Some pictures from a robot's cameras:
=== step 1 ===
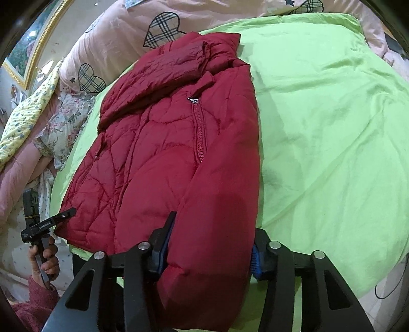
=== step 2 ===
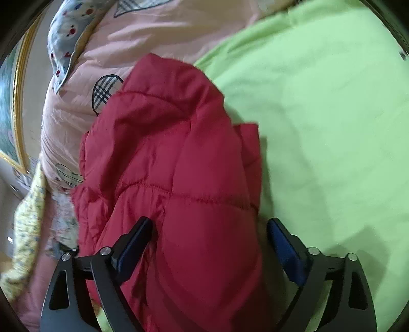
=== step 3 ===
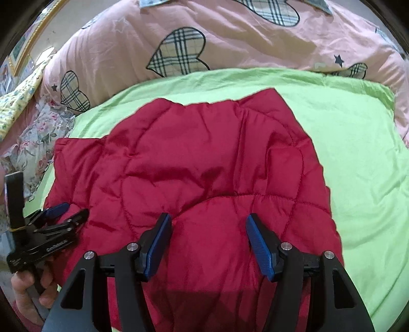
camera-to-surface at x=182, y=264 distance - 100 mm.
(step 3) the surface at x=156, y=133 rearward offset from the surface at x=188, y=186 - 24 mm.
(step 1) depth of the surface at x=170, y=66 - 282 mm.
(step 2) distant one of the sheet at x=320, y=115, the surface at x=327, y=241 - The sheet at x=320, y=115.
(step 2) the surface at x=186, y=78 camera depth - 126 mm.
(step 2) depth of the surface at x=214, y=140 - 110 mm.
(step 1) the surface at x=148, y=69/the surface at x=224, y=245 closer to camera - The surface at x=224, y=245.
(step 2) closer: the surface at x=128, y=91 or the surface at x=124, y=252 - The surface at x=124, y=252.
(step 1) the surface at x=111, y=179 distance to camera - 265 mm.
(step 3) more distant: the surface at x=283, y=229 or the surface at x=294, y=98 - The surface at x=294, y=98.
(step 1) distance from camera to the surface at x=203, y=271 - 63 mm.
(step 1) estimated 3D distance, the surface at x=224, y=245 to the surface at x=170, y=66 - 357 mm.
